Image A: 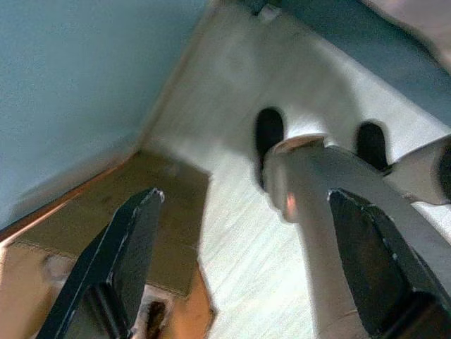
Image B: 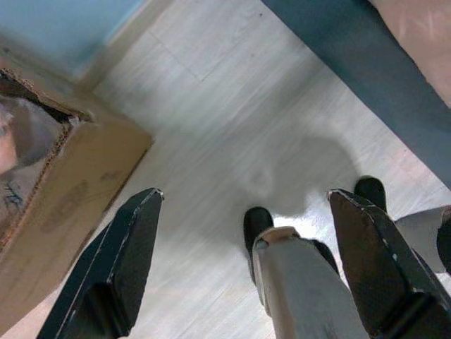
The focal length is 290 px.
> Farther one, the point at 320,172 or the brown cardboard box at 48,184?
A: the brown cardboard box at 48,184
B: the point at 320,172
B
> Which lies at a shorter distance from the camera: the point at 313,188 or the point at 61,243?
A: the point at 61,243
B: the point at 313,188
A
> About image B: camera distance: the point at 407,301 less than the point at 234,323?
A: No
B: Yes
B
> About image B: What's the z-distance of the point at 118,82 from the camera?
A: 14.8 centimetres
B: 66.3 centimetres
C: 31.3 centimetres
B
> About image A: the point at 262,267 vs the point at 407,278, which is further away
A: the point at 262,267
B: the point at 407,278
A
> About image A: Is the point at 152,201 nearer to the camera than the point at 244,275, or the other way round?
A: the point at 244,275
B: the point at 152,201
B
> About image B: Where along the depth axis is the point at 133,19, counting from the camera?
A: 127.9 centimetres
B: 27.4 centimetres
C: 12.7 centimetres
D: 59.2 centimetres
D
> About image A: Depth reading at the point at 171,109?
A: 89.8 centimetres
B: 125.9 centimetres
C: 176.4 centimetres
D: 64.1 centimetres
D
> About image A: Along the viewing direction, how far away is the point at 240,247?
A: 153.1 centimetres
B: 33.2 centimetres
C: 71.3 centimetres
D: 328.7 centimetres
C
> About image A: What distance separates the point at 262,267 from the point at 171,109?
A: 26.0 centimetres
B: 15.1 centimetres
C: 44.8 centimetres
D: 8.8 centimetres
C
